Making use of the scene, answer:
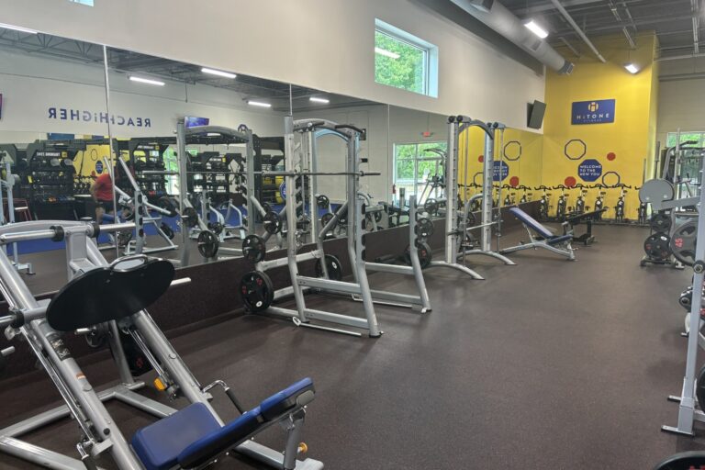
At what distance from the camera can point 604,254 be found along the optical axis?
279 inches

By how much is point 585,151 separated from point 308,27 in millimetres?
9095

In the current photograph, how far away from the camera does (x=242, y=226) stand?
15.8ft

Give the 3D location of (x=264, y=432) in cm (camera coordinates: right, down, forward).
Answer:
(-44, 99, 228)

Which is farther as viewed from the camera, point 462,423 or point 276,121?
point 276,121

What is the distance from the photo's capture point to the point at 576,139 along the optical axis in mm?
11547

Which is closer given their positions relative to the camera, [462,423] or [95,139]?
[462,423]

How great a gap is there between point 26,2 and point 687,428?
440cm

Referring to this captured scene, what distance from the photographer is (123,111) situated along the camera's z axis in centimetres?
345

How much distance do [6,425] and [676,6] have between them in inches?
448

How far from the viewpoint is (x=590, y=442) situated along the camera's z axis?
218 cm

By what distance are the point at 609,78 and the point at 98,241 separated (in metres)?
11.6

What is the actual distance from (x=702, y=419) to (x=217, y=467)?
93.0 inches

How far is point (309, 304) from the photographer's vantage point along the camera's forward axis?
453 centimetres

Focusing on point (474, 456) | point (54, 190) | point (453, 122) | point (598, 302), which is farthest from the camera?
point (453, 122)

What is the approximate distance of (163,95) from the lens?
3.75m

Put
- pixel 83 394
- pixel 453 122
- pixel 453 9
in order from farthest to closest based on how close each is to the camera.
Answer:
pixel 453 9 → pixel 453 122 → pixel 83 394

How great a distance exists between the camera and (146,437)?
1744 millimetres

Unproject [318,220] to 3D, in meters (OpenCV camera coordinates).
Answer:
(-0.39, -0.16, 5.20)

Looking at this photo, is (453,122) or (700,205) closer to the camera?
(700,205)

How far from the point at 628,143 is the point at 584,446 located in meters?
10.7

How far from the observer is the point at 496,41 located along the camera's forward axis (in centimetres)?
909

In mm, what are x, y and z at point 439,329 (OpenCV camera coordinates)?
(723, 784, 3811)
